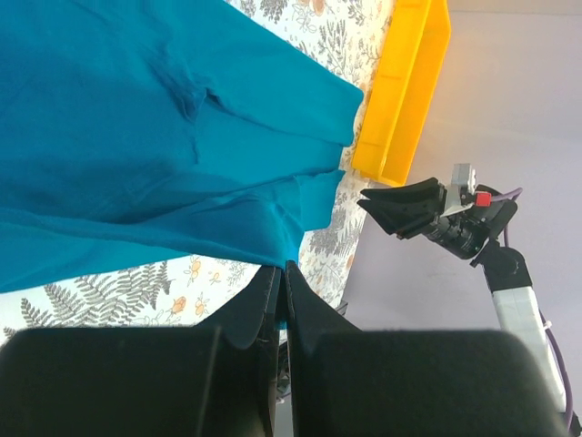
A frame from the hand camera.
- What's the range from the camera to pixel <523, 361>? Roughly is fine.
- 0.03 meters
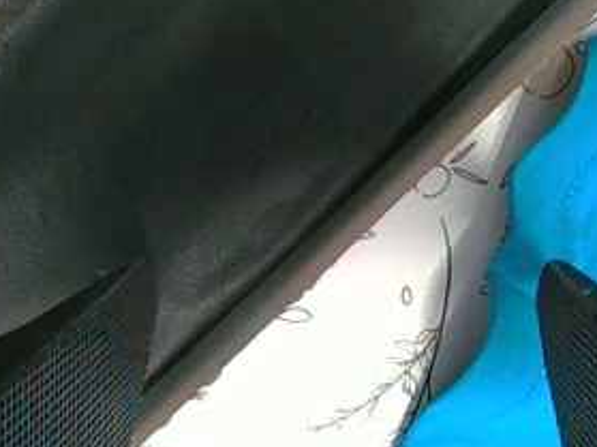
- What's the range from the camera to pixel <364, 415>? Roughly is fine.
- 0.17 meters
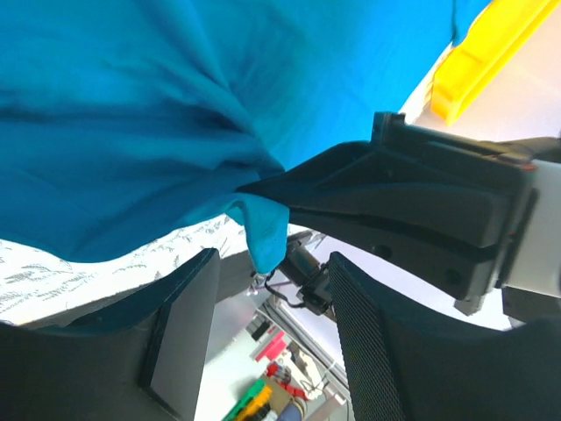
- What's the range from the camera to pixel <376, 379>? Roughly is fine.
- 0.08 meters
